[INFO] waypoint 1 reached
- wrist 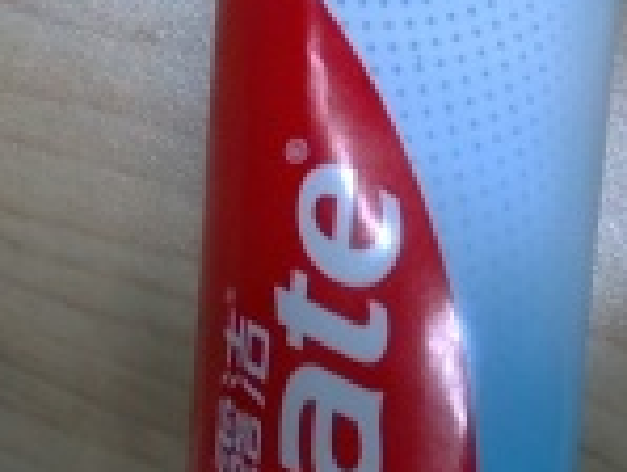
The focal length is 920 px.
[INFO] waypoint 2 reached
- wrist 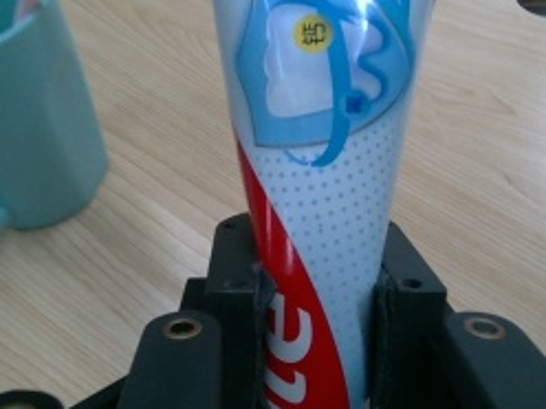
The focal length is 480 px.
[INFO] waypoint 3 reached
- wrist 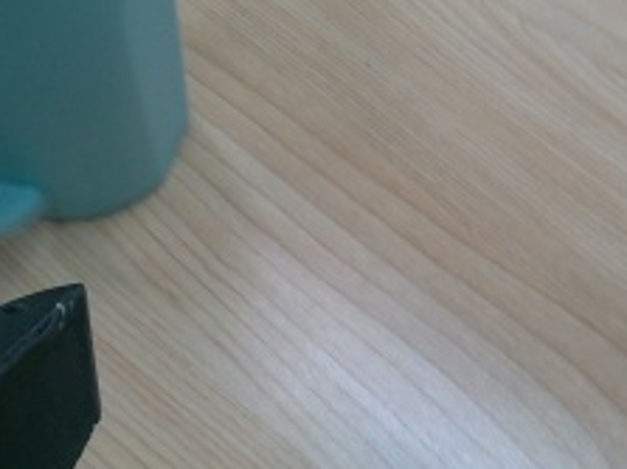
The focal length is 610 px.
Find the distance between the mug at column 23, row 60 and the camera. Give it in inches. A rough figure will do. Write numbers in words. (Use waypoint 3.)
six inches

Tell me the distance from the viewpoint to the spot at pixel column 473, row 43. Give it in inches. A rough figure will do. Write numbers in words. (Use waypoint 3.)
ten inches

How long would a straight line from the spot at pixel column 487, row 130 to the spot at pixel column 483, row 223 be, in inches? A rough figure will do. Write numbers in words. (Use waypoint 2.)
three inches

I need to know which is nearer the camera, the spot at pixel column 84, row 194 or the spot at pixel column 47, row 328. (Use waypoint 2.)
the spot at pixel column 47, row 328

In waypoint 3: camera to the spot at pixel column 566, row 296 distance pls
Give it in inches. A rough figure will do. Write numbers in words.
seven inches

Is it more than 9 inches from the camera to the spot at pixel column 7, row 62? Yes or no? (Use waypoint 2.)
no

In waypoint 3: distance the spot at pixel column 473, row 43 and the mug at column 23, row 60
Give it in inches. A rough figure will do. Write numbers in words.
six inches

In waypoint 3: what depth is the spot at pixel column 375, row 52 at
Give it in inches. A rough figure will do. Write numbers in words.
nine inches

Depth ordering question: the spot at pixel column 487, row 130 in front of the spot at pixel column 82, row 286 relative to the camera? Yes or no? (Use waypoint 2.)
no

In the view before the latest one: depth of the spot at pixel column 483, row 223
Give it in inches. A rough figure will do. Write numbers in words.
nine inches

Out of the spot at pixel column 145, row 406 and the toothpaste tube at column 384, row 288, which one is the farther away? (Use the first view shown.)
the spot at pixel column 145, row 406

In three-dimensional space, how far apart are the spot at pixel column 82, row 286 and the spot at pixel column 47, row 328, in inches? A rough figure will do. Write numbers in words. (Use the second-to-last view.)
one inch

